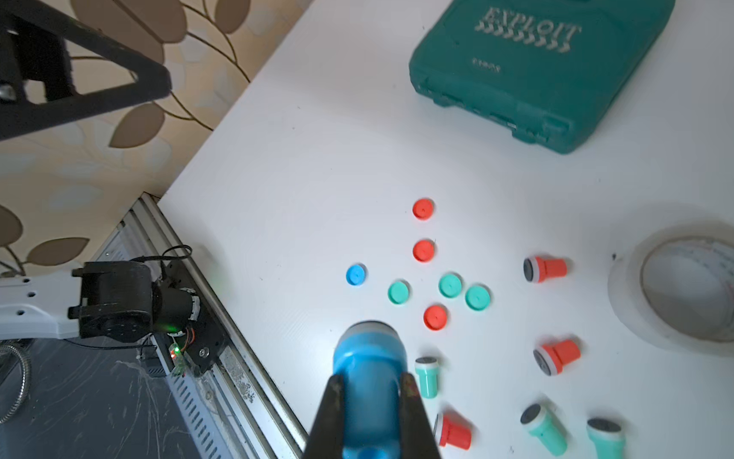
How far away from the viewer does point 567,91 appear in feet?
0.997

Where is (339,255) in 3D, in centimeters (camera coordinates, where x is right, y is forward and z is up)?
(-3.7, 40.6, -3.4)

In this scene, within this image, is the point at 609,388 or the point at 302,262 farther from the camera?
the point at 302,262

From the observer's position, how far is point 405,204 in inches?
15.44

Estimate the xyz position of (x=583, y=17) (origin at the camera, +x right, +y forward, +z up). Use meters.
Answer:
(0.246, 0.323, 0.224)

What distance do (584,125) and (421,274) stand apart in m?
0.229

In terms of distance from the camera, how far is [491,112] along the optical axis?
35.1 cm

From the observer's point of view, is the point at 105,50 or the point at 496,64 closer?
the point at 105,50

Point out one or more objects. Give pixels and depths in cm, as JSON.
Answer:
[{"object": "blue stamp", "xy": [369, 380], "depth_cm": 8.7}, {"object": "blue cap", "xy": [355, 275], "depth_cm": 38.6}]

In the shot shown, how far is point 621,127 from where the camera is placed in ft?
1.059

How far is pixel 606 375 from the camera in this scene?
0.867ft

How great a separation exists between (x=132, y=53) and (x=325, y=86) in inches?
15.23

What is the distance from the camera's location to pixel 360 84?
0.491 metres

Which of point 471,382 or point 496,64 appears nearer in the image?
point 471,382

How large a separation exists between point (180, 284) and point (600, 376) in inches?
23.10

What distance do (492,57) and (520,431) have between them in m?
0.386

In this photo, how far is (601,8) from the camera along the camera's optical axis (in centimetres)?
31.9

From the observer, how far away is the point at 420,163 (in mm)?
404
